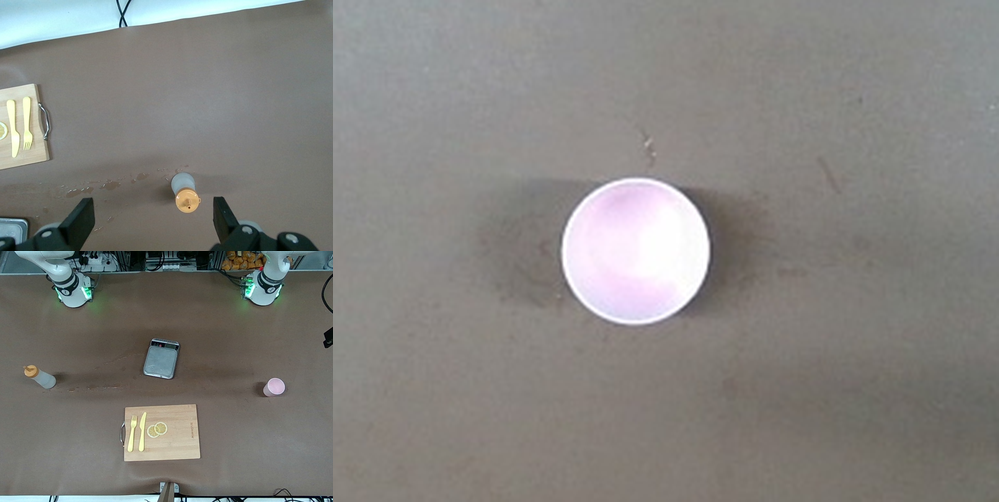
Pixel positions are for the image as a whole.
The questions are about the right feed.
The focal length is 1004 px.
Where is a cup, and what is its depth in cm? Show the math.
Position in the image: (633, 252)
Opposite edges: (561, 252), (710, 252)
Size in pixels = 710 − 561 = 149 px
Physical size ≈ 8.4 cm
Distance from the camera = focal length × physical size ÷ size in pixels = 1004 × 8.4 ÷ 149 = 56.6 cm
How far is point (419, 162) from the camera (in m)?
0.606
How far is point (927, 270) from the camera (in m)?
0.602
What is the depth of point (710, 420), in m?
0.623
